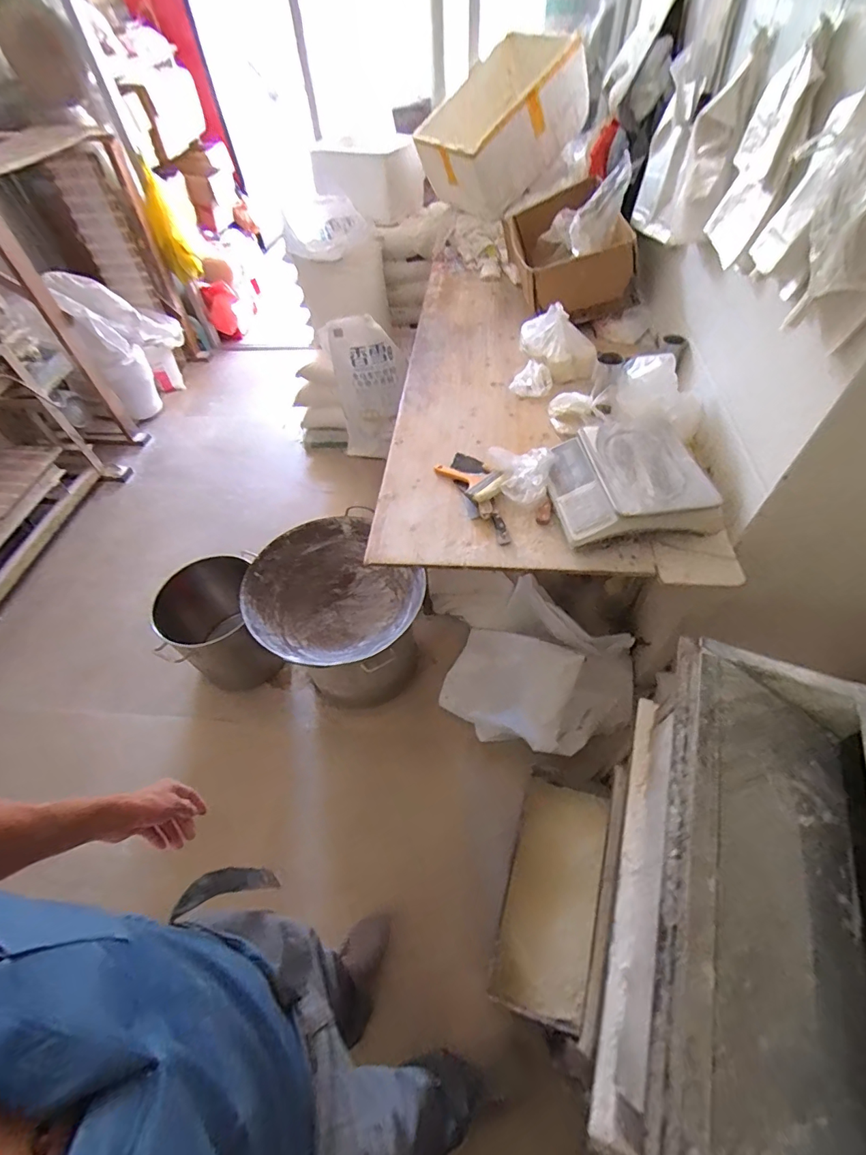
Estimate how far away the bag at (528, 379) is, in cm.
144.3
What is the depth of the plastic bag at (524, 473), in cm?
116.4
